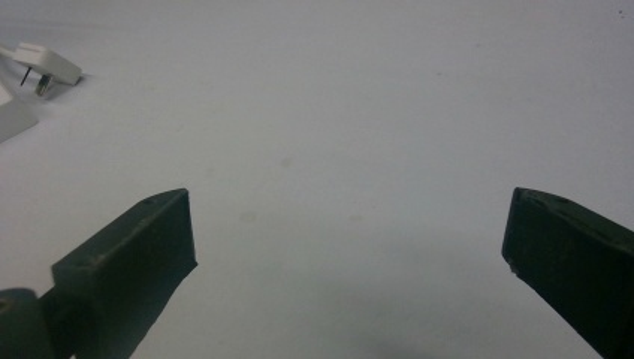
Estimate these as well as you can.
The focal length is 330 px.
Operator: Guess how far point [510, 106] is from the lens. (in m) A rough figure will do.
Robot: 0.21
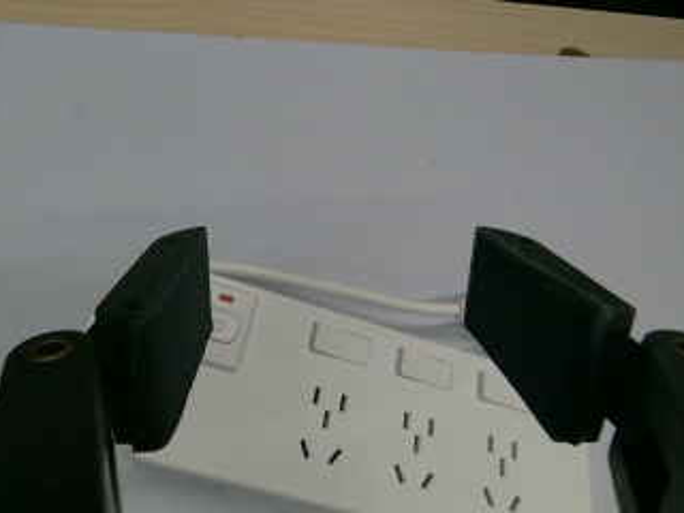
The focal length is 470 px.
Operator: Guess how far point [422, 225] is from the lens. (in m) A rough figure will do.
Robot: 0.30
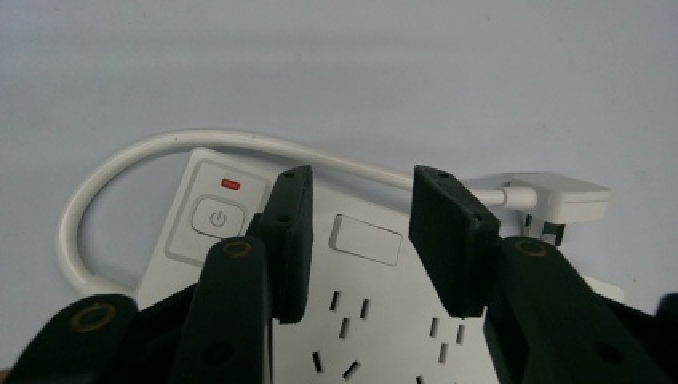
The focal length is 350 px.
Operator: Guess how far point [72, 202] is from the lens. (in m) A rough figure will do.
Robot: 0.13
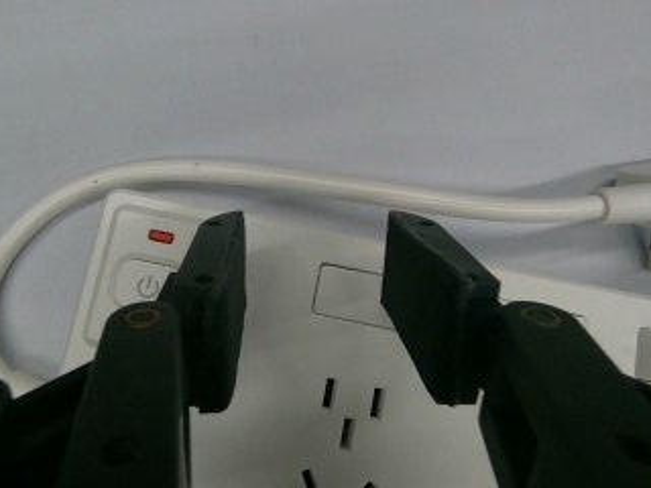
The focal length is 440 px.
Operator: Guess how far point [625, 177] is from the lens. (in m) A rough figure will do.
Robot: 0.15
